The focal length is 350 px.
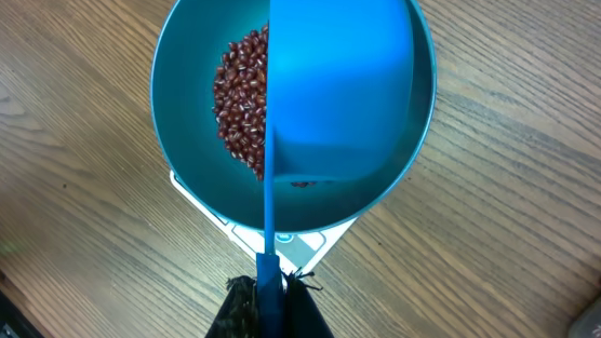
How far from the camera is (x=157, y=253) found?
346 millimetres

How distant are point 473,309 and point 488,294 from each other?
1.6 centimetres

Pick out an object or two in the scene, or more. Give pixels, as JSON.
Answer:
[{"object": "scale", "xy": [310, 240]}, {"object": "scoop", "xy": [343, 72]}]

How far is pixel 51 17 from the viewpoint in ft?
1.160

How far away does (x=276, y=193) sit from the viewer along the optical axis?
0.829 feet

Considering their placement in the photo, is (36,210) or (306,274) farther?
(36,210)

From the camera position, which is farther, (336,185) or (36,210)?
(36,210)

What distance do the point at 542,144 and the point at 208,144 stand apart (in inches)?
9.50

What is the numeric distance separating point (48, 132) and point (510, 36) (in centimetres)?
44.6

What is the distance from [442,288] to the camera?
0.935 feet

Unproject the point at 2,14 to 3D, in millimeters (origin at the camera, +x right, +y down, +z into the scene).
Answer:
(-333, -173, 369)

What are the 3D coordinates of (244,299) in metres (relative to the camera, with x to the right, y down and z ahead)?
(-0.012, 0.029, 0.076)

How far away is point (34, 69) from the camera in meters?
0.365

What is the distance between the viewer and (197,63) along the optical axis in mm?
244

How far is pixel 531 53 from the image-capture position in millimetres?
257

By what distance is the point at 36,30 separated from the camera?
0.360 m

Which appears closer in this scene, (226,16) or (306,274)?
(226,16)

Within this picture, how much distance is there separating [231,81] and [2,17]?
12.72 inches
